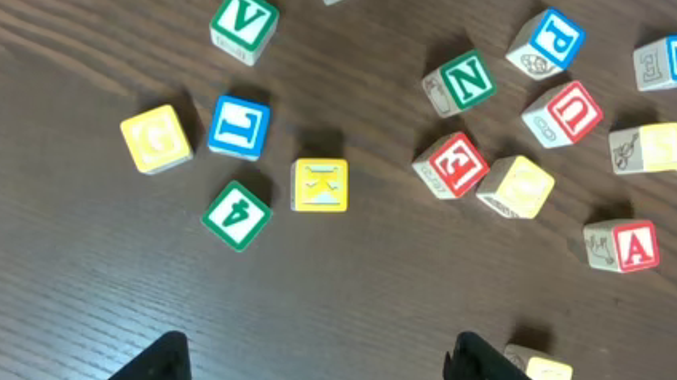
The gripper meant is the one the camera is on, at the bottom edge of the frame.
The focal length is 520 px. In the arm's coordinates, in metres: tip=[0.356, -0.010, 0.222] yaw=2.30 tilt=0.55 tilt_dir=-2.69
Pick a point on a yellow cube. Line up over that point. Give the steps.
Yellow cube: at (316, 176)
Where the gripper would land: (250, 261)
Offset right in the picture: about 0.035 m
Offset up in the picture: about 0.050 m
Picture right, in the arm's axes = (cos(yaw), sin(yaw)) = (cos(2.30), sin(2.30)) = (-0.666, 0.746)
Picture up, in the arm's axes = (-sin(yaw), cos(yaw)) = (-0.746, -0.666)
Move = offset right * picture right + offset up * picture up = 0.035 * (-0.666, 0.746) + 0.050 * (-0.746, -0.666) = (-0.061, -0.007) m
Goal = tip + move = (0.356, -0.010) + (-0.061, -0.007) = (0.295, -0.017) m
Length of the move = sqrt((-0.061)^2 + (-0.007)^2) = 0.061 m
Already lined up (within 0.02 m)? 0.061 >= 0.02, so no
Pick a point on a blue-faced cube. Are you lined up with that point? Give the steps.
Blue-faced cube: at (238, 131)
Where the gripper would land: (250, 261)
Offset right in the picture: about -0.009 m
Offset up in the picture: about 0.075 m
Picture right, in the arm's axes = (cos(yaw), sin(yaw)) = (cos(2.30), sin(2.30)) = (-0.666, 0.746)
Picture up, in the arm's axes = (-sin(yaw), cos(yaw)) = (-0.746, -0.666)
Move = offset right * picture right + offset up * picture up = -0.009 * (-0.666, 0.746) + 0.075 * (-0.746, -0.666) = (-0.050, -0.057) m
Goal = tip + move = (0.356, -0.010) + (-0.050, -0.057) = (0.306, -0.067) m
Length of the move = sqrt((-0.050)^2 + (-0.057)^2) = 0.076 m
Lined up (within 0.02 m)? 0.076 >= 0.02, so no
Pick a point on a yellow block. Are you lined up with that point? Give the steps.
Yellow block: at (660, 139)
Where the gripper would land: (250, 261)
Offset right in the picture: about 0.260 m
Offset up in the picture: about 0.078 m
Picture right, in the arm's axes = (cos(yaw), sin(yaw)) = (cos(2.30), sin(2.30)) = (-0.666, 0.746)
Picture up, in the arm's axes = (-sin(yaw), cos(yaw)) = (-0.746, -0.666)
Move = offset right * picture right + offset up * picture up = 0.260 * (-0.666, 0.746) + 0.078 * (-0.746, -0.666) = (-0.231, 0.142) m
Goal = tip + move = (0.356, -0.010) + (-0.231, 0.142) = (0.125, 0.132) m
Length of the move = sqrt((-0.231)^2 + 0.142^2) = 0.271 m
Lined up (within 0.02 m)? 0.271 >= 0.02, so no
